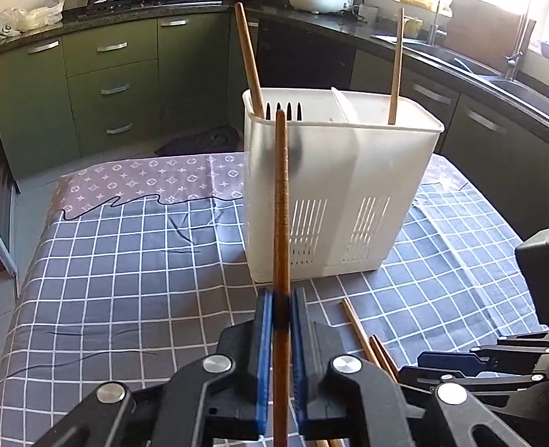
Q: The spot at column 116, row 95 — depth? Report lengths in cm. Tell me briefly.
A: The range from the camera to the spot at column 116, row 95 is 146.5 centimeters.
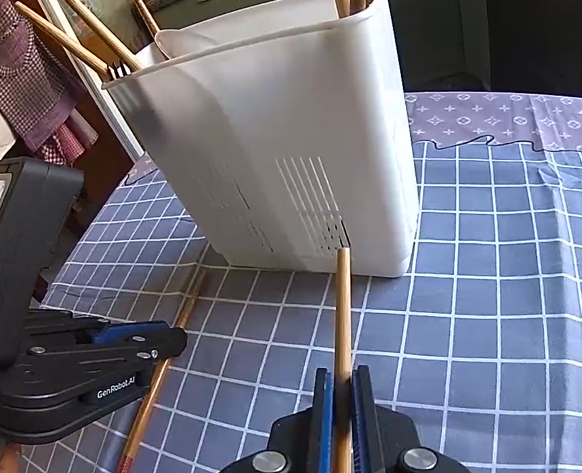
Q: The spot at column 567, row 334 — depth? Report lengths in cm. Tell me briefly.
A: The range from the camera to the spot at column 567, row 334 is 17.6 centimeters.
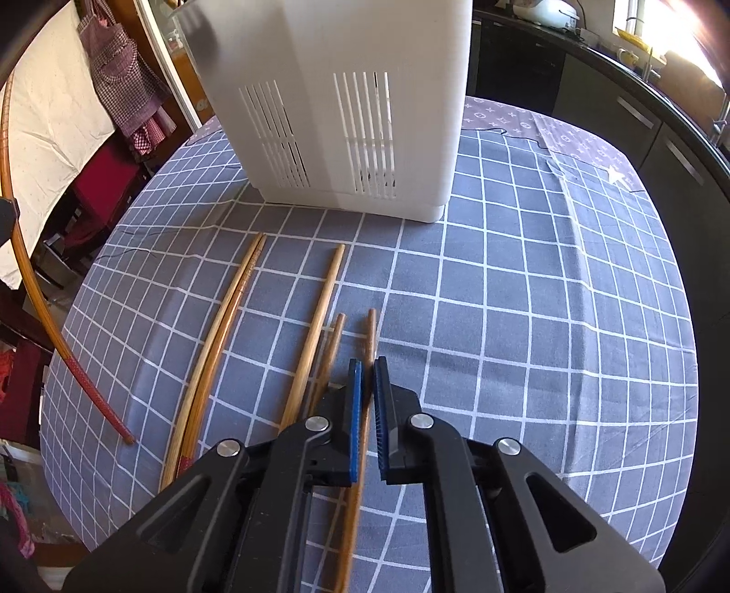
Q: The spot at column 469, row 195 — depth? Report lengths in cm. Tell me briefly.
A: The range from the camera to the spot at column 469, row 195 is 17.6 centimeters.
